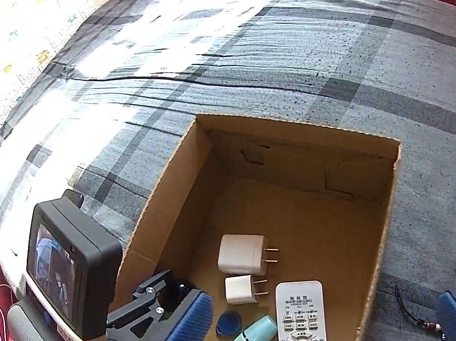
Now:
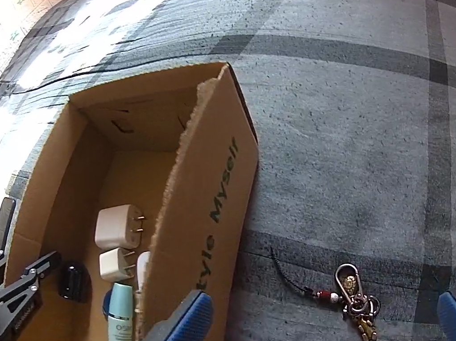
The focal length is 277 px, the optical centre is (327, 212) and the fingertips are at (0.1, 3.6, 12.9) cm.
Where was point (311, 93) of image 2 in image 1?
[419, 156]
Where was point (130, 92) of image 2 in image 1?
[290, 136]
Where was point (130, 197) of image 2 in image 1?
[251, 226]
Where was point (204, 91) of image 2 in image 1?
[395, 170]
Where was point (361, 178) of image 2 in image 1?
out of view
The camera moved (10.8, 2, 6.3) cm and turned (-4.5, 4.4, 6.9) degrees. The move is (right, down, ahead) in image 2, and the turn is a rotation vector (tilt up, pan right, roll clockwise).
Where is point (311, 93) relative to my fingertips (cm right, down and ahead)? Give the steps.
In image 1: (419, 156)
Lens distortion: too large to triangulate
Depth: about 30.6 cm
Right of the camera: about -1.9 cm
Down from the camera: about -14.2 cm
From the fingertips = (right, down, depth) - fingertips = (-1.9, -14.2, 30.6) - (0.1, 3.6, 12.9) = (-2.0, -17.8, 17.7) cm
Would the fingertips close on that exact spot? no
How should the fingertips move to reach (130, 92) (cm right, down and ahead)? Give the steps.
In image 1: (290, 136)
Lens distortion: too large to triangulate
Depth: about 18.3 cm
Right of the camera: about -17.6 cm
Down from the camera: about -10.8 cm
From the fingertips = (right, down, depth) - fingertips = (-17.6, -10.8, 18.3) - (0.1, 3.6, 12.9) = (-17.7, -14.4, 5.4) cm
Would the fingertips close on that exact spot? no
